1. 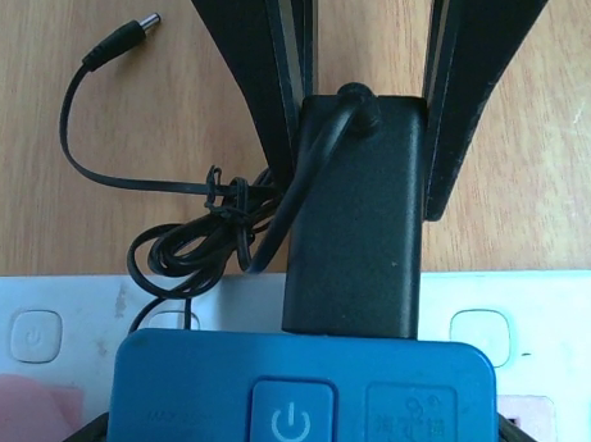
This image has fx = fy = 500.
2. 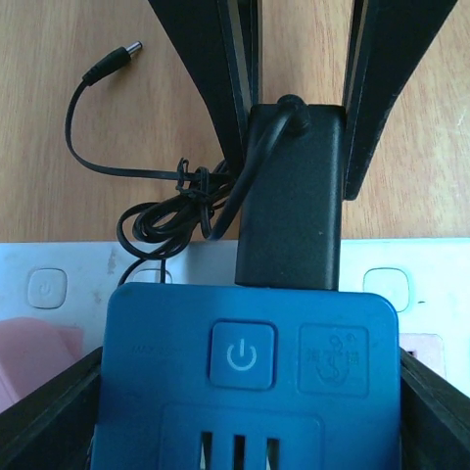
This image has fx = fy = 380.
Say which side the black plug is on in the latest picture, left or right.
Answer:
left
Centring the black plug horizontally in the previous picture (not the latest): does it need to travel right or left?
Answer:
right
